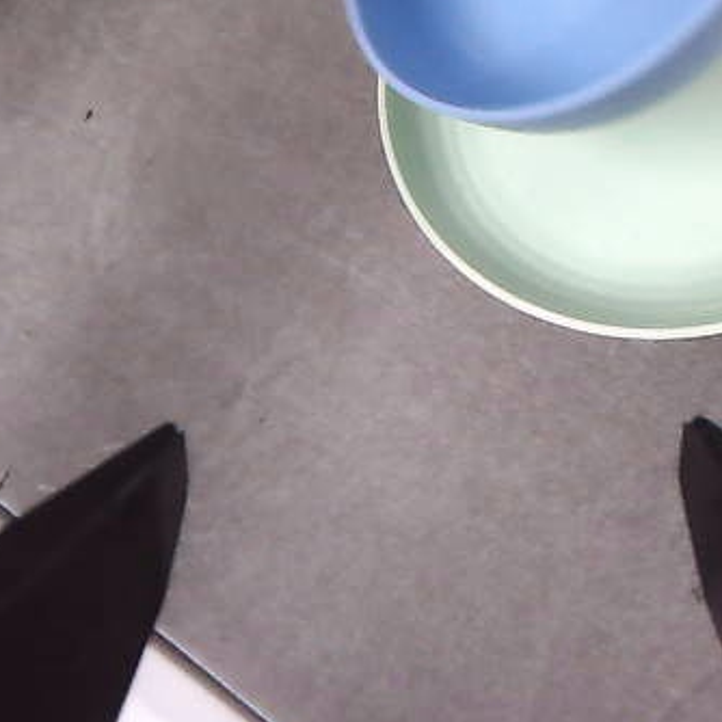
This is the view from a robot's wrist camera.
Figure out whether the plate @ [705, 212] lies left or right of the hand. right
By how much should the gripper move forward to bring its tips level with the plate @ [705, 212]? approx. 21 cm
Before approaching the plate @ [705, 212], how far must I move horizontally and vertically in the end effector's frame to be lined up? 9 cm right; 5 cm down
